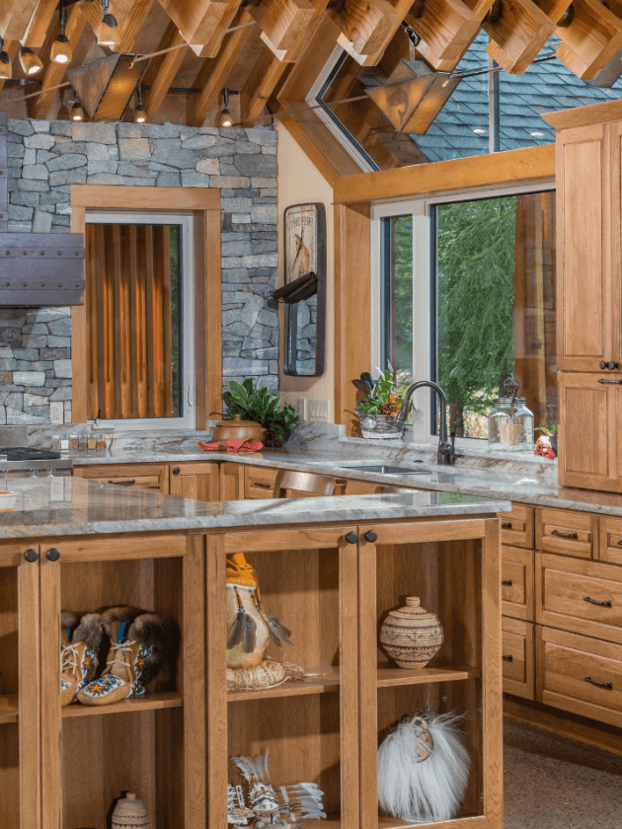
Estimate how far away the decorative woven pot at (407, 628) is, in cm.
375.8
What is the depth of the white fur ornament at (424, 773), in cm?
372.9
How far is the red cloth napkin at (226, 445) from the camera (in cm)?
764.8
